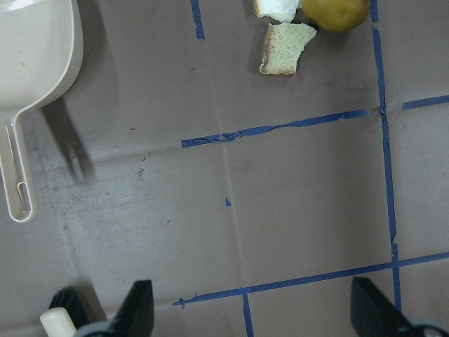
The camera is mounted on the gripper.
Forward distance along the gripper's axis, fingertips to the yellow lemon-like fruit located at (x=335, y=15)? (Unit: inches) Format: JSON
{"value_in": 10.3}
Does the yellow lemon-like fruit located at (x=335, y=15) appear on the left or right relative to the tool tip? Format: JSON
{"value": "right"}
